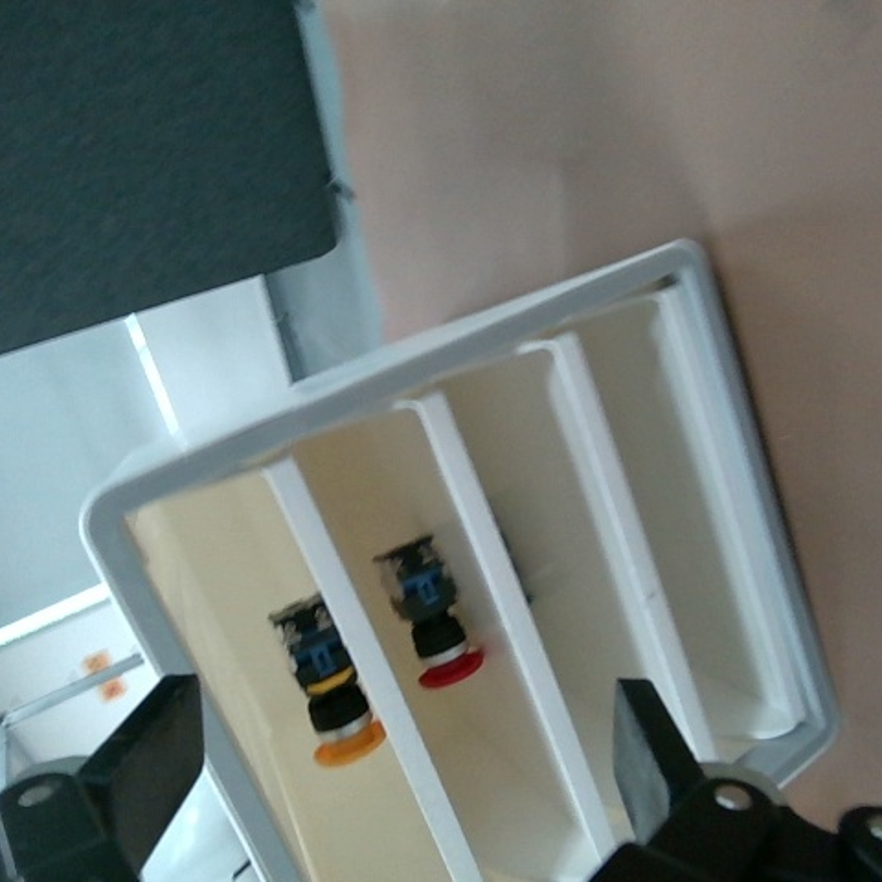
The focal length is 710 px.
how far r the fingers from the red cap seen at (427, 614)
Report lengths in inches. 8.6
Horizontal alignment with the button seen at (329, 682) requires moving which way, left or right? left
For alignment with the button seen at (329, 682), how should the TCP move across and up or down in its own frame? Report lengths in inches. 1.9 left / 2.4 down
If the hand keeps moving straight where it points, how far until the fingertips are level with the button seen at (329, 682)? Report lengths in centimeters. 16.3
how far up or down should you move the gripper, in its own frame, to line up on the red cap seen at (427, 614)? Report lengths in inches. 1.8 down
